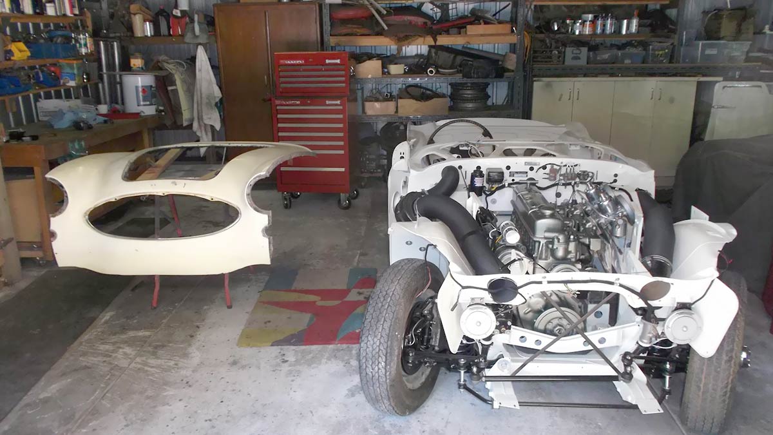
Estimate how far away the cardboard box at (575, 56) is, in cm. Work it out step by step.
Edge pixels: (564, 56), (587, 56)
Real span ≈ 23.7 cm
Span in pixels = 587 − 564 = 23 px
Focal length ≈ 600 px
Depth = focal length × real span ÷ span in pixels = 600 × 23.7 ÷ 23 = 618.3 cm
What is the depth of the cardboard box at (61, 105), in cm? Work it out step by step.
Edge pixels: (36, 105), (82, 104)
Real span ≈ 38.3 cm
Span in pixels = √((82 − 36)² + (105 − 104)²) = 46 px
Depth = focal length × real span ÷ span in pixels = 600 × 38.3 ÷ 46 = 499.6 cm
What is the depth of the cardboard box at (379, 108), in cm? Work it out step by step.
Edge pixels: (363, 108), (395, 107)
Real span ≈ 31.4 cm
Span in pixels = √((395 − 363)² + (108 − 107)²) = 32 px
Depth = focal length × real span ÷ span in pixels = 600 × 31.4 ÷ 32 = 588.8 cm
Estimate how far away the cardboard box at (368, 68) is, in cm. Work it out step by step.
Edge pixels: (354, 70), (382, 68)
Real span ≈ 27.7 cm
Span in pixels = √((382 − 354)² + (70 − 68)²) = 28 px
Depth = focal length × real span ÷ span in pixels = 600 × 27.7 ÷ 28 = 593.6 cm
